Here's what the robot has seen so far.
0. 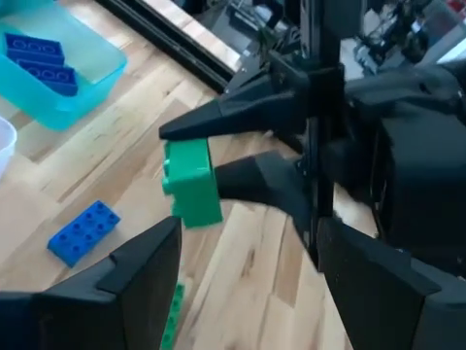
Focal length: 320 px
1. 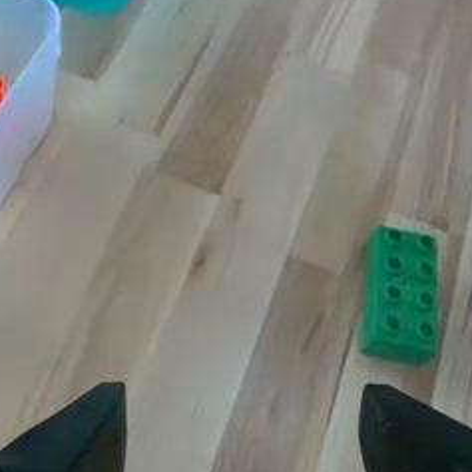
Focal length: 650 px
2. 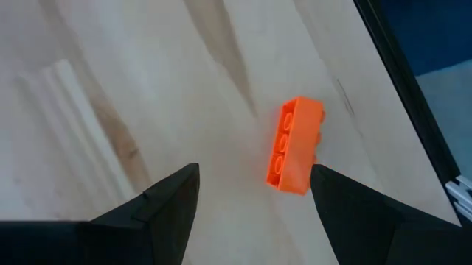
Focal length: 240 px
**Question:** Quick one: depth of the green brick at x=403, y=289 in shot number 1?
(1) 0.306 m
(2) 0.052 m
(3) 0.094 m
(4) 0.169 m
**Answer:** (1) 0.306 m

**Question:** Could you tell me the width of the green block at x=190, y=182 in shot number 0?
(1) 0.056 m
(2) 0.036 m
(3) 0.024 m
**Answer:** (3) 0.024 m

